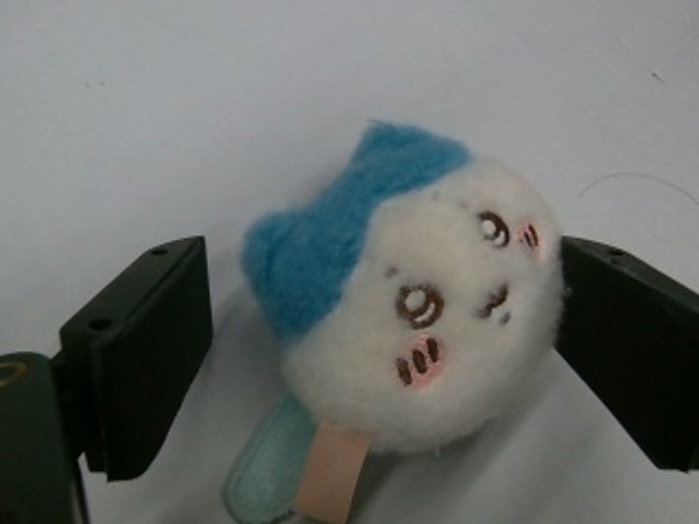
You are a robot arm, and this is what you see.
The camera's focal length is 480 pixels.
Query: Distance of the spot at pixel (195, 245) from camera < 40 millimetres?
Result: No.
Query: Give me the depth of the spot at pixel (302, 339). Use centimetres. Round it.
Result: Maybe 8 centimetres.
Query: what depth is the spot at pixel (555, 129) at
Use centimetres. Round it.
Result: The depth is 14 centimetres.
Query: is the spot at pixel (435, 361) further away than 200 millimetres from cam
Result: No.
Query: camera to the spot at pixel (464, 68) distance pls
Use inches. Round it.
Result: Around 6 inches.
